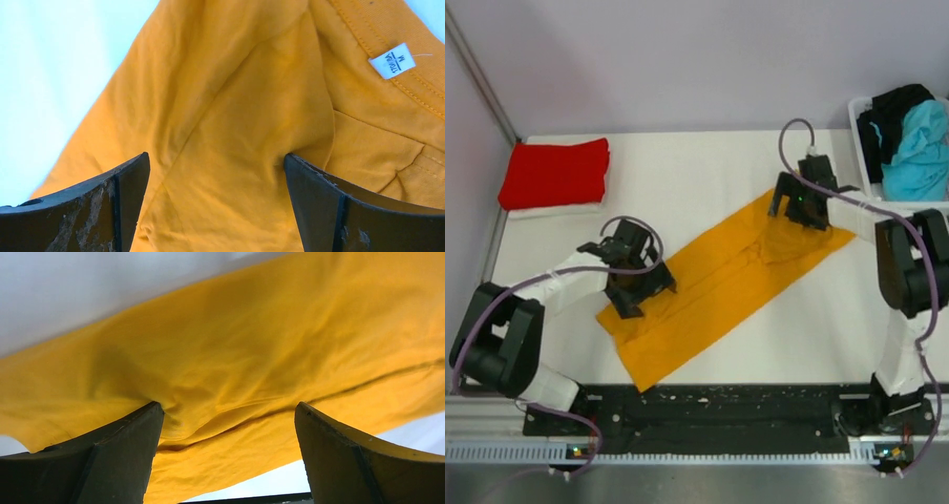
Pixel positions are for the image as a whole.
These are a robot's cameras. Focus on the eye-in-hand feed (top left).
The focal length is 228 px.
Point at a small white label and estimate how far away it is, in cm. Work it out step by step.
Position in the image: (391, 60)
Edges: (387, 51), (398, 74)
Apparent span = √((398 - 387)² + (74 - 51)²) = 25 px
True span ≈ 1.3 cm
Depth = focal length × true span / apparent span = 228 × 1.3 / 25 = 11.9 cm
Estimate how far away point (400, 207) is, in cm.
6.7
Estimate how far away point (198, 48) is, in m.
0.14
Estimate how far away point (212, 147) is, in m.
0.15
